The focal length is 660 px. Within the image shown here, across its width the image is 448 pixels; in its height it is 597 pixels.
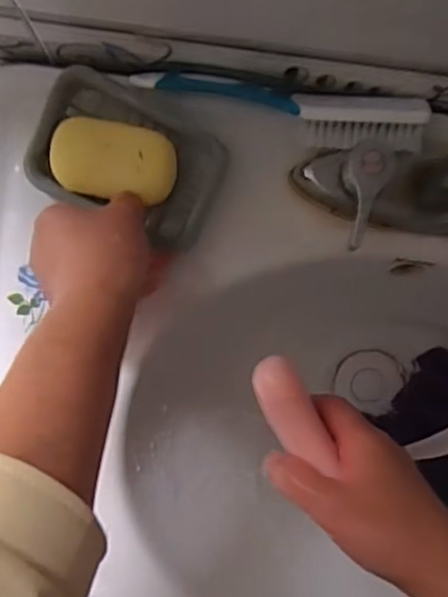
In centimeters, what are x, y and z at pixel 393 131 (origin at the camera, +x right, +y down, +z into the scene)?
(10.7, -10.3, 42.5)

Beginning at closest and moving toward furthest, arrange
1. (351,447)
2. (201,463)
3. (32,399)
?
(32,399) → (351,447) → (201,463)

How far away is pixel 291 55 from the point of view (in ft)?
1.410

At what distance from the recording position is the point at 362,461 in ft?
1.055

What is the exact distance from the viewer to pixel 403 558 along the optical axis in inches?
11.50

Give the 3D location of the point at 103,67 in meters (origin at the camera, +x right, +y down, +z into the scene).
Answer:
(-0.076, -0.145, 0.449)

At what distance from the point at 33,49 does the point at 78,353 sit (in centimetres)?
24.2

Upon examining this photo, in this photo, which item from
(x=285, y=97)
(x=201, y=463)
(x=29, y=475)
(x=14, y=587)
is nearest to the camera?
(x=14, y=587)

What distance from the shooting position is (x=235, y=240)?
463 mm

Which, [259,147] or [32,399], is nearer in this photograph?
[32,399]

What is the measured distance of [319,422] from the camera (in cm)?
33.9

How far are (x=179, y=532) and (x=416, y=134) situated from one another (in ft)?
1.030

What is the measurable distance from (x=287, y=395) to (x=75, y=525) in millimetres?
130

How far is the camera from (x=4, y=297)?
0.450 meters

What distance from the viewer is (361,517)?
304 mm

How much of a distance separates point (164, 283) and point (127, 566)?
194 mm

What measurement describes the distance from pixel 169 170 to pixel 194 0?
0.115 meters

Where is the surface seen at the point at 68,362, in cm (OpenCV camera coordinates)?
(-6.9, 2.9, 29.5)

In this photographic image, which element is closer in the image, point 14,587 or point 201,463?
point 14,587

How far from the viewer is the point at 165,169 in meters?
0.431

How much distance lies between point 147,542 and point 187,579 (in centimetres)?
3.8

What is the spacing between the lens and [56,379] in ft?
0.943

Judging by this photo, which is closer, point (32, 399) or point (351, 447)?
point (32, 399)
